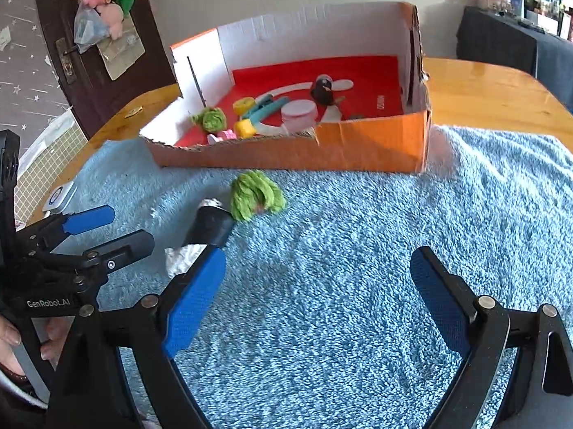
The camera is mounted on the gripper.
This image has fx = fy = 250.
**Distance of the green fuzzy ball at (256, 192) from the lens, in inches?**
It's roughly 6.6in from the lens.

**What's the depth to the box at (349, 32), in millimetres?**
Estimated at 292mm.

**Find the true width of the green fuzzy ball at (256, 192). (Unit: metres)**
Around 0.035m across.

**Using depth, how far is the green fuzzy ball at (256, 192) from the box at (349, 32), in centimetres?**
About 25.4cm apart.

